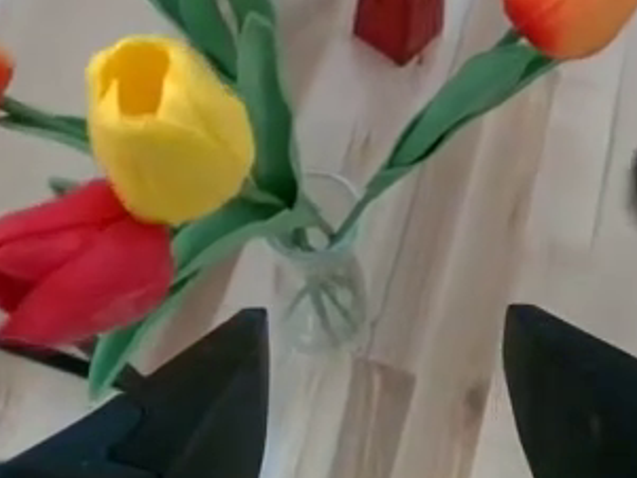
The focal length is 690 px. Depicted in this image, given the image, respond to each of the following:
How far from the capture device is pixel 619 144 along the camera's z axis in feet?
1.572

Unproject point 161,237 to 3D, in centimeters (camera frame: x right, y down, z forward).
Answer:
(-3.5, 0.0, 15.5)

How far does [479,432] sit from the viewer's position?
405mm

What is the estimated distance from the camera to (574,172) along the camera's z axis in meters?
0.472

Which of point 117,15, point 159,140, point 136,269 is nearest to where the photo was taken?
point 159,140

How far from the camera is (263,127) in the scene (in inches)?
7.58

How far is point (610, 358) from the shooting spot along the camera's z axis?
0.275ft

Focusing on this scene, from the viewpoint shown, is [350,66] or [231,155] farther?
[350,66]

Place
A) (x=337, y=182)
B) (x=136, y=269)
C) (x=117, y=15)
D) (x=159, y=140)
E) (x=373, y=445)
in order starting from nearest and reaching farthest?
(x=159, y=140) < (x=136, y=269) < (x=117, y=15) < (x=373, y=445) < (x=337, y=182)

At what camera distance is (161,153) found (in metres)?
0.128

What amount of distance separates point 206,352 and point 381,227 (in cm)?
37.8

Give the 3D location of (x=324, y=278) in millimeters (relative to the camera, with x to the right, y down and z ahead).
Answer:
(3, 20, 349)

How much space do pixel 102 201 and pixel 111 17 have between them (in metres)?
0.237

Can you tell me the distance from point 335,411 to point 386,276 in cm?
9.2

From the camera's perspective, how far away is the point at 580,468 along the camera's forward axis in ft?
0.267

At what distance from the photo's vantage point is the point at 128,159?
129 mm

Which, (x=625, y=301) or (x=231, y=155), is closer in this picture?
(x=231, y=155)

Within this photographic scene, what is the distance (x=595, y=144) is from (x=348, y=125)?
0.578 ft

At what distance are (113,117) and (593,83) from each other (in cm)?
45.8

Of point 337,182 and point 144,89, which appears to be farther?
point 337,182

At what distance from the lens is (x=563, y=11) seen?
16.2 cm

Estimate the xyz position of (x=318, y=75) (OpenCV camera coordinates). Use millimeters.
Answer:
(0, -123, 511)

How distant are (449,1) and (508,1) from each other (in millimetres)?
392
